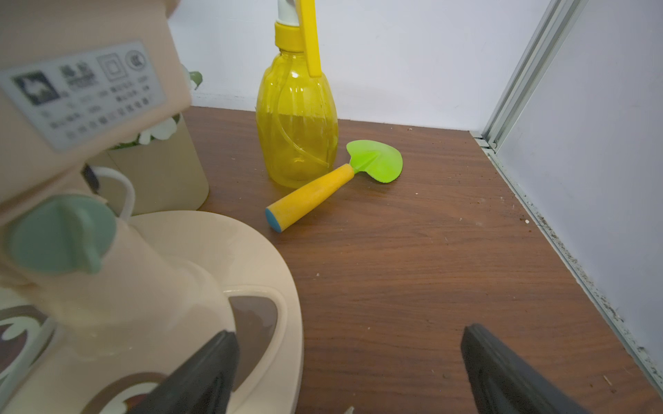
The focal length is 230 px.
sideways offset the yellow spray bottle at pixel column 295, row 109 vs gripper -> Just about 4.0 centimeters to the left.
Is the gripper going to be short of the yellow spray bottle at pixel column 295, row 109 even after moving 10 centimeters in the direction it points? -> Yes
